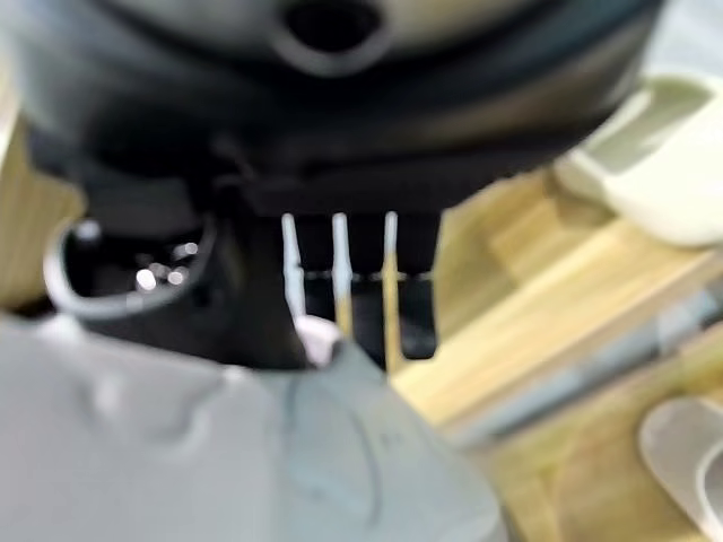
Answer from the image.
Input: 0.03 meters — is the spot at 131,461 closer than that to the camera?
Output: No
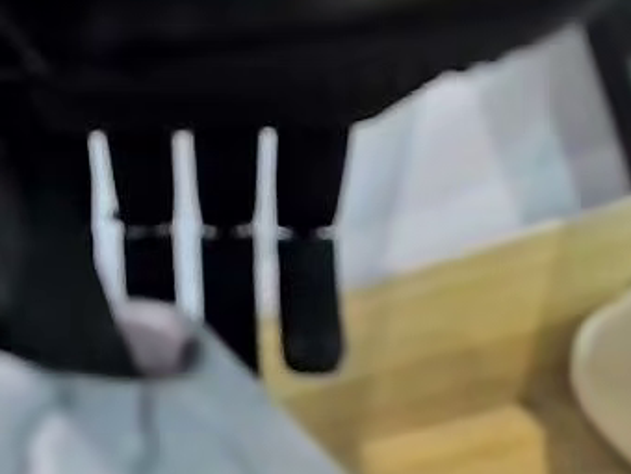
Input: 0.5 meters — is the spot at 403,290 closer than that to the camera?
Output: Yes
